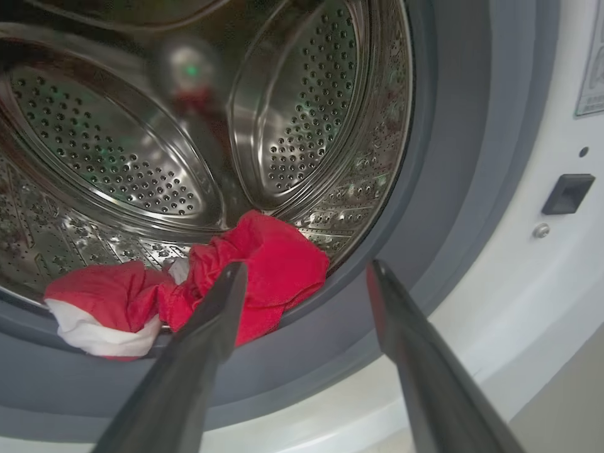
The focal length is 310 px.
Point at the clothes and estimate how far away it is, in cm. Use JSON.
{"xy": [267, 270], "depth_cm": 22.5}
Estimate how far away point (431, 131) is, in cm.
14.4
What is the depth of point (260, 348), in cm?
22.7
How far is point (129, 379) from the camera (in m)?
0.207
